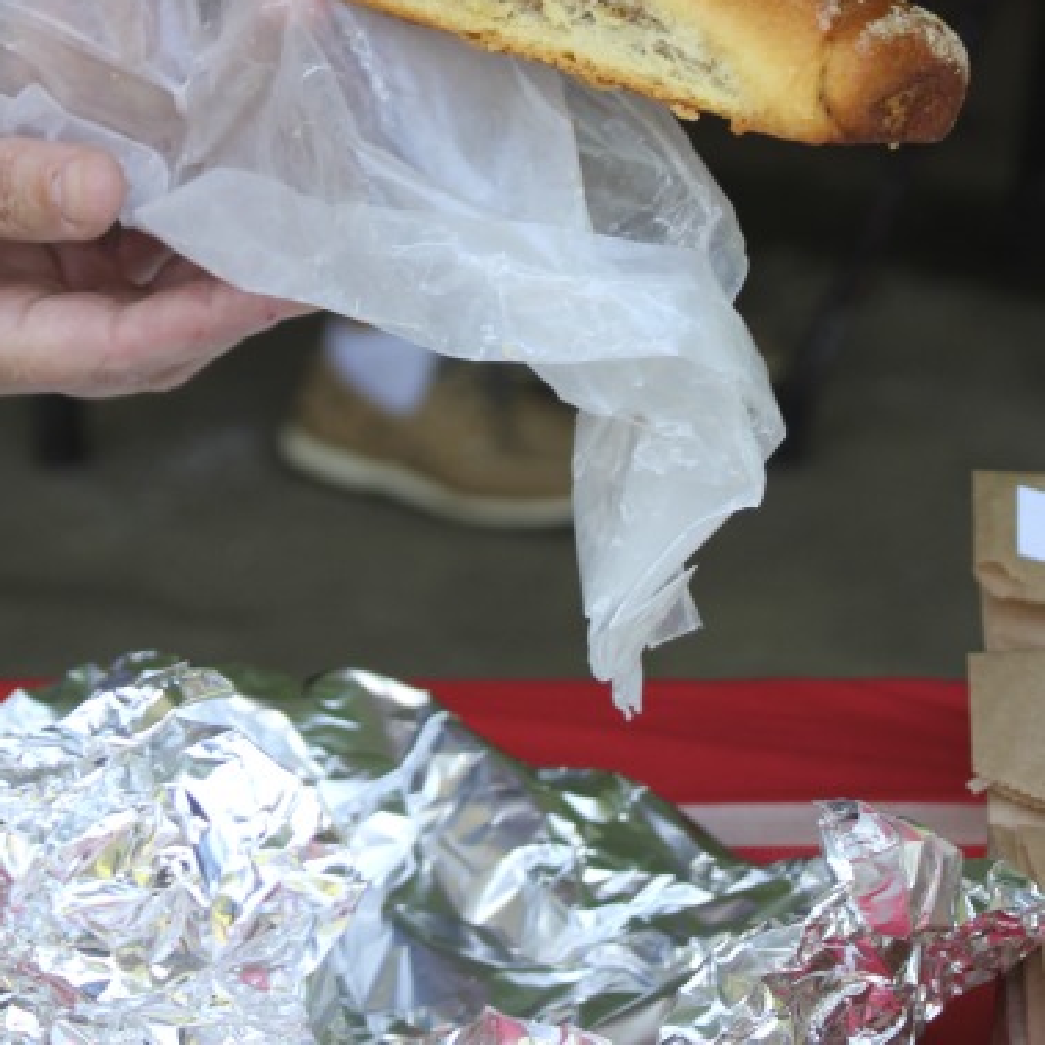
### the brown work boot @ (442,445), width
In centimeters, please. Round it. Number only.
11

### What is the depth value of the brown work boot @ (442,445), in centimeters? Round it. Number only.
335

